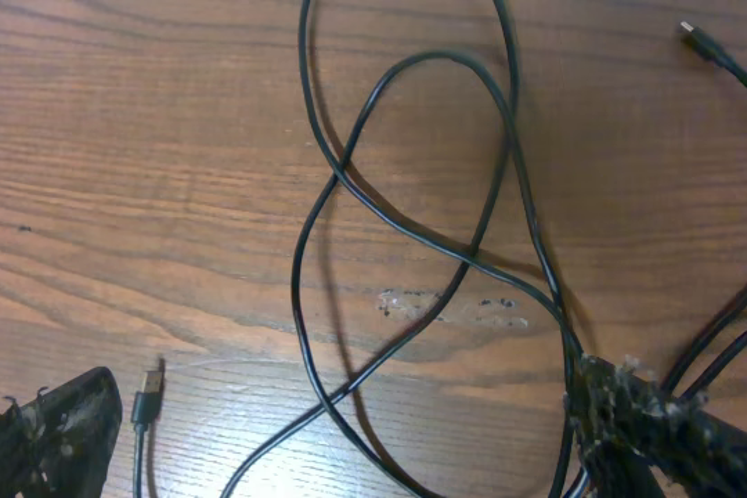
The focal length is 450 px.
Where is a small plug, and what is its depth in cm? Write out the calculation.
Location: (699, 40)
Edges: (680, 25), (728, 65)
Span in the image = sqrt((728 - 680)^2 + (65 - 25)^2) = 62 px
Physical span: about 3.2 cm
Depth = focal length * physical span / span in the image = 450 * 3.2 / 62 = 23.2 cm
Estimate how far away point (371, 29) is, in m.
0.278
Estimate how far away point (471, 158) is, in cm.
25.8
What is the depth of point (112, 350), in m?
0.282
